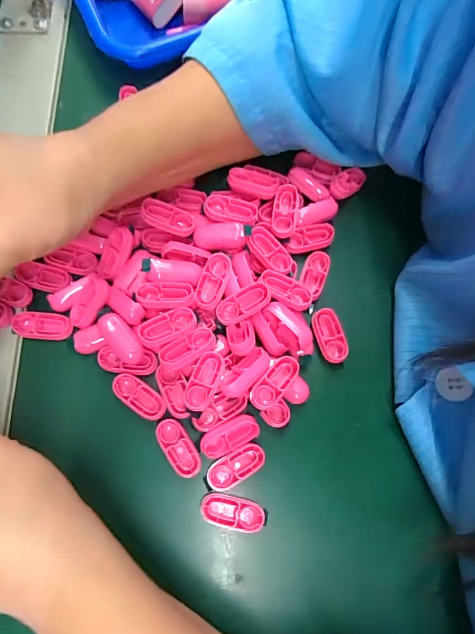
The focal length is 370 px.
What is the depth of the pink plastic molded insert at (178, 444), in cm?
21.0
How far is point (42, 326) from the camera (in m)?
0.22
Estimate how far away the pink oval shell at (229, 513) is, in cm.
20.4
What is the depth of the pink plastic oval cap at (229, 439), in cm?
20.9
